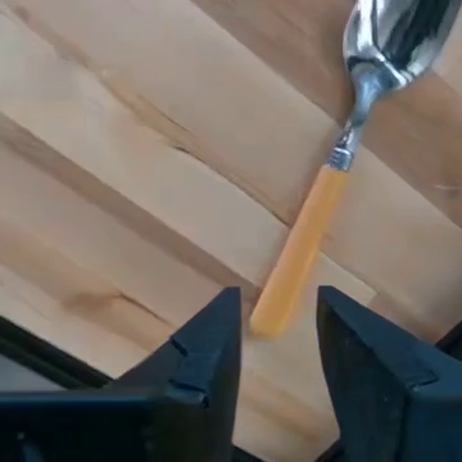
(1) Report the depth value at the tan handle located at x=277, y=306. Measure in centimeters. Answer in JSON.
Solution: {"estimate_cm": 21.8}
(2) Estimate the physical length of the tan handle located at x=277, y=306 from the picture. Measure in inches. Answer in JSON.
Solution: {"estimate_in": 3.8}
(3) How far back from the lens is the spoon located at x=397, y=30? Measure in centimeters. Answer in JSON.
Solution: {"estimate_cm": 17.5}
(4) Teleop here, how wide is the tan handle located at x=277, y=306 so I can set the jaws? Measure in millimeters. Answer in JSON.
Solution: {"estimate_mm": 17}
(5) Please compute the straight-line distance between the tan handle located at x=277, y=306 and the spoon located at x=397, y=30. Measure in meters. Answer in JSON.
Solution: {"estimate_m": 0.139}
